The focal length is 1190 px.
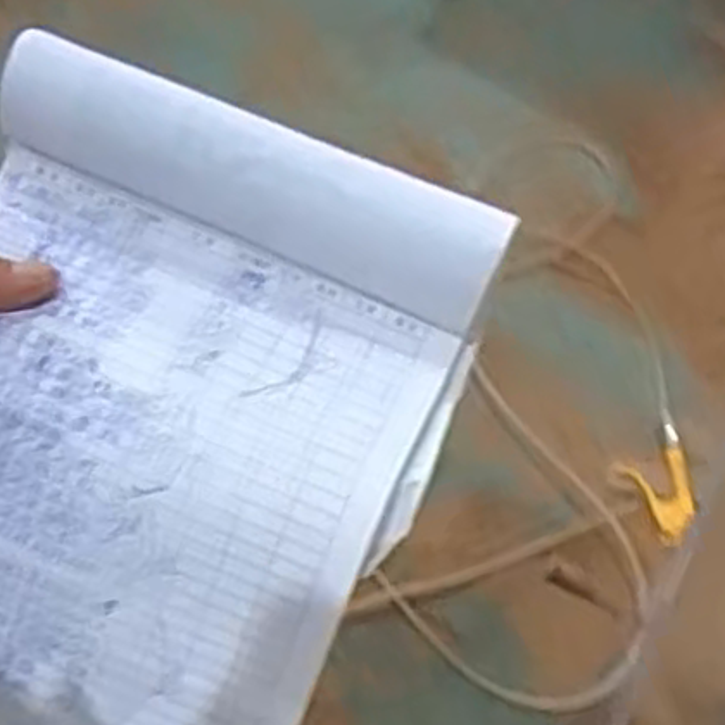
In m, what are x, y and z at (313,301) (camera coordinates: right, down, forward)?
(-0.021, -0.026, 0.499)

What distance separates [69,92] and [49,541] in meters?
0.185

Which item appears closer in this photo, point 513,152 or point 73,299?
point 73,299

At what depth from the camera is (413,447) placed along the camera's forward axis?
1.550 feet

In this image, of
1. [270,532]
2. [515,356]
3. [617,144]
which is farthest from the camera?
[617,144]

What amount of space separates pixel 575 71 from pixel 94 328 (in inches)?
56.89

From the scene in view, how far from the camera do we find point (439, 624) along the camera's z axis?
4.844ft

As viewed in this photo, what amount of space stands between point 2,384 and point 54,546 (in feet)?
0.227

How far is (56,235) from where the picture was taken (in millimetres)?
514

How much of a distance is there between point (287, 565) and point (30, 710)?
0.133m

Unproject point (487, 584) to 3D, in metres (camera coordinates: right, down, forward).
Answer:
(0.157, 0.279, 1.494)

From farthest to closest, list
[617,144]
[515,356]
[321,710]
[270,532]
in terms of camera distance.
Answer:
[617,144]
[515,356]
[321,710]
[270,532]

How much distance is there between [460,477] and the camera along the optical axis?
1480 mm

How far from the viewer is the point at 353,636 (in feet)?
4.807

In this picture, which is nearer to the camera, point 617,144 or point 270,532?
point 270,532

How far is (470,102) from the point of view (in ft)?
5.916

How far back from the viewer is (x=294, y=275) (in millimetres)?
502

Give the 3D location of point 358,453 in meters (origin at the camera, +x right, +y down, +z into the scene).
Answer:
(-0.002, 0.036, 0.470)

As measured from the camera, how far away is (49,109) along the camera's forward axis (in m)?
0.500

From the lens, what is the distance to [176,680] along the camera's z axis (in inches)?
19.23

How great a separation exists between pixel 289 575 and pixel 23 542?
0.368 ft

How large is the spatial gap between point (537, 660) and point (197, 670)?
40.79 inches

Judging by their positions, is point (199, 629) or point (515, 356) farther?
point (515, 356)
